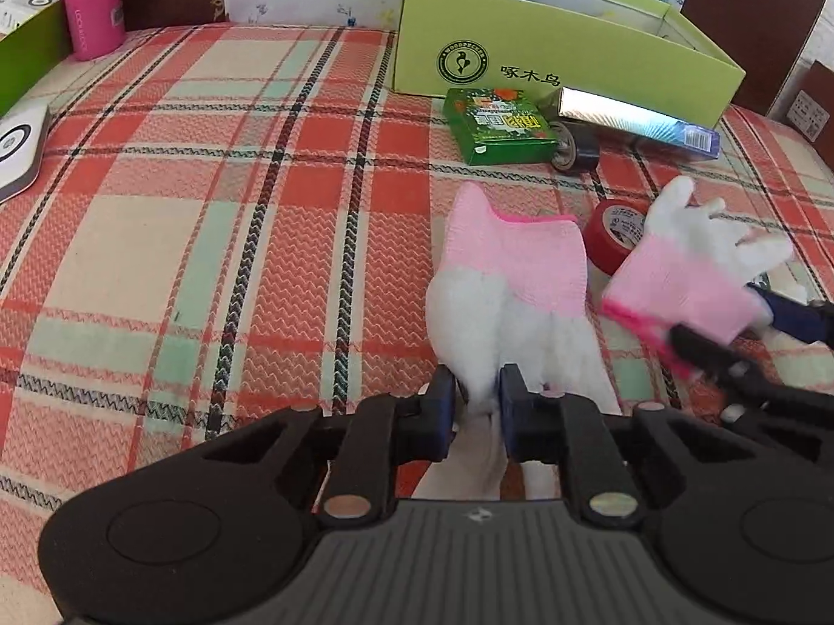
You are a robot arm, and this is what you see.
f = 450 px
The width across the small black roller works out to 2.8 cm.
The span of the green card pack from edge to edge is 6.6 cm.
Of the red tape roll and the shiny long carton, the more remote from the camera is the shiny long carton.
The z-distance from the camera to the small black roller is 27.1 cm.
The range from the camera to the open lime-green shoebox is 29.1 cm.
